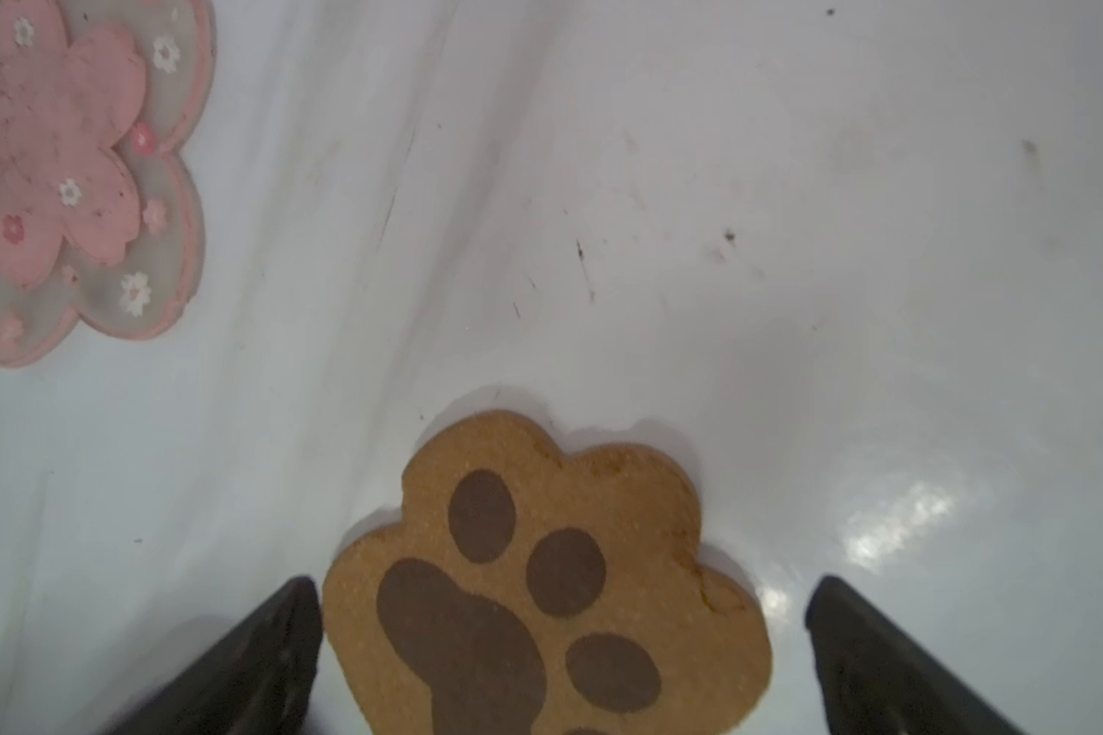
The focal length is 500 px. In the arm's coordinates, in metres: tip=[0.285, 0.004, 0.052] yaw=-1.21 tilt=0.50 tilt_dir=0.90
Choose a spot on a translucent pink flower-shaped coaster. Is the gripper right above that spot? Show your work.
Translucent pink flower-shaped coaster: pixel (47, 108)
Going straight down, the gripper lands at: (591, 521)
Error right in the image ≈ -0.198 m
Error up in the image ≈ 0.118 m
Image right, in the arm's axes = (cos(yaw), sin(yaw)) = (cos(-1.21), sin(-1.21)) = (0.353, -0.936)
Image up, in the arm's axes = (-sin(yaw), cos(yaw)) = (0.936, 0.353)
Move = error right * image right + error up * image up = -0.198 * (0.353, -0.936) + 0.118 * (0.936, 0.353) = (0.041, 0.227) m
Goal = tip + move = (0.285, 0.004) + (0.041, 0.227) = (0.326, 0.231) m
Length of the move = sqrt(0.041^2 + 0.227^2) = 0.231 m
Lined up (within 0.02 m)? 0.231 >= 0.02, so no
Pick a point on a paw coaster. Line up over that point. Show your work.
Paw coaster: pixel (550, 656)
Going straight down, the gripper lands at: (591, 521)
Error right in the image ≈ -0.012 m
Error up in the image ≈ -0.037 m
Image right, in the arm's axes = (cos(yaw), sin(yaw)) = (cos(-1.21), sin(-1.21)) = (0.353, -0.936)
Image up, in the arm's axes = (-sin(yaw), cos(yaw)) = (0.936, 0.353)
Move = error right * image right + error up * image up = -0.012 * (0.353, -0.936) + (-0.037) * (0.936, 0.353) = (-0.039, -0.002) m
Goal = tip + move = (0.285, 0.004) + (-0.039, -0.002) = (0.246, 0.002) m
Length of the move = sqrt((-0.039)^2 + (-0.002)^2) = 0.039 m
Lined up to begin with (within 0.02 m)? 0.039 >= 0.02, so no
